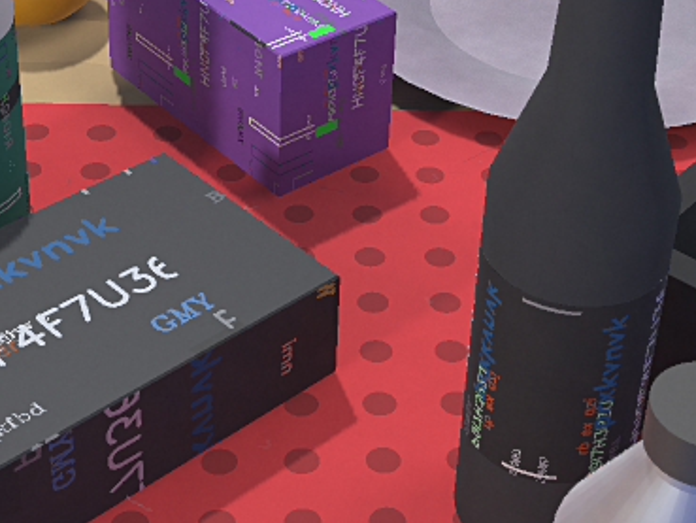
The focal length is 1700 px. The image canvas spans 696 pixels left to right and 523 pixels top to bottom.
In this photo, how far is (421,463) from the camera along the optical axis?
0.616 metres

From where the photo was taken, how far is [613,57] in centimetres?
47.0

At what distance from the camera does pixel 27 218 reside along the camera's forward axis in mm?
642

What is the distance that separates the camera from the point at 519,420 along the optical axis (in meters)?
0.543

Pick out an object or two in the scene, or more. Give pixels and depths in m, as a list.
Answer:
- box [249, 44]: 0.707 m

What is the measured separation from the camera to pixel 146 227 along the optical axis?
2.100ft

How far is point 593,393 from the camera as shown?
53.1 centimetres

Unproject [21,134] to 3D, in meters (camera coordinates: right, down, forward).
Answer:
(-0.126, -0.049, 0.669)

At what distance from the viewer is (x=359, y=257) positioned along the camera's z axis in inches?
27.83

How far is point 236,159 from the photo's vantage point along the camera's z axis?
75.2 cm
